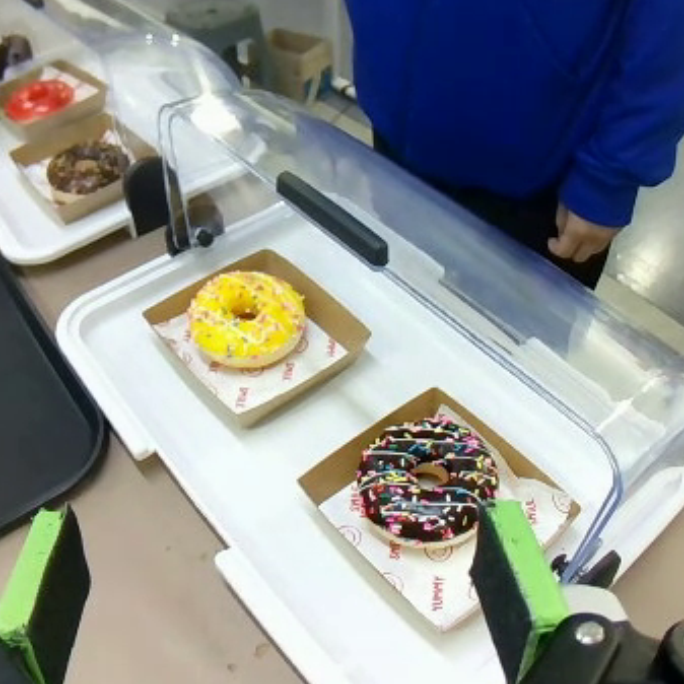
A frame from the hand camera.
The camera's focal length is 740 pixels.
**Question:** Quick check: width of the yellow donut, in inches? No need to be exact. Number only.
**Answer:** 4

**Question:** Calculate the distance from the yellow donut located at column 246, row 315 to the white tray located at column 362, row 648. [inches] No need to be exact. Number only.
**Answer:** 11

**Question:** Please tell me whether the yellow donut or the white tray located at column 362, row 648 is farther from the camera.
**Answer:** yellow donut

